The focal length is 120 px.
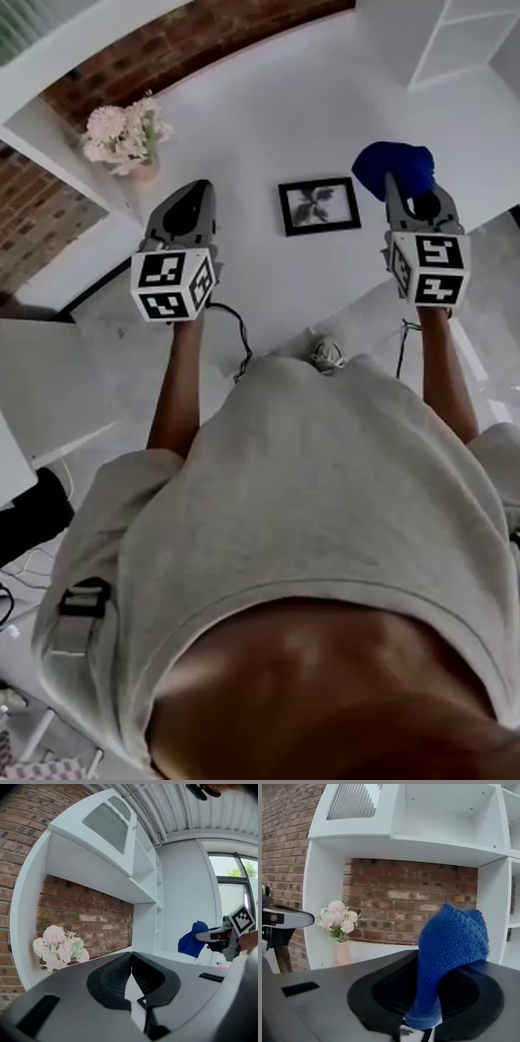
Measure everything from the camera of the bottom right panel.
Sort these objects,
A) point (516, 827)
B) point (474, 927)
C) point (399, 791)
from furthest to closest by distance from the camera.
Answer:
point (516, 827) → point (399, 791) → point (474, 927)

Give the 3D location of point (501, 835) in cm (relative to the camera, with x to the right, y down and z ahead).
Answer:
(37.8, -27.3, 24.6)

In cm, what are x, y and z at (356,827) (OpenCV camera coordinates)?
(-12.1, -24.7, 32.0)

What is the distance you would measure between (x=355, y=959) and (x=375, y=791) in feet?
2.379

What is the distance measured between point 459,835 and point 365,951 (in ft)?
2.585

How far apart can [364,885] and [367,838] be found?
0.355 m

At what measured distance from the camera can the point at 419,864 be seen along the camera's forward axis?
0.608 metres

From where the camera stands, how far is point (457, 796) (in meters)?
0.334

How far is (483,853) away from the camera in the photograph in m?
0.290

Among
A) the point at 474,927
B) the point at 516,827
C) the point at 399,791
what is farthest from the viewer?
the point at 516,827

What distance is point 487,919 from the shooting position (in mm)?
410

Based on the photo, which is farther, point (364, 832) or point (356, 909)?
point (356, 909)

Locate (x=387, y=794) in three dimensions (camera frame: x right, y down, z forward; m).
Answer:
(-0.042, -0.367, 0.284)

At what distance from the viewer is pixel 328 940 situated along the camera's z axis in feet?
1.795

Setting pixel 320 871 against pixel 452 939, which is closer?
pixel 452 939

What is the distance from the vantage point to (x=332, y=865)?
1.690 ft

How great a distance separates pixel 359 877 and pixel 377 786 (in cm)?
46.2

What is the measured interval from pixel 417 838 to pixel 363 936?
1.986 ft

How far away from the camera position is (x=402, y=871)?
2.077 feet

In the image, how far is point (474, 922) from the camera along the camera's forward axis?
7.0 centimetres

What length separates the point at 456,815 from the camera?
449mm

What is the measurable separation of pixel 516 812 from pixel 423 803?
514 mm

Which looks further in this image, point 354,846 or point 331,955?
point 331,955
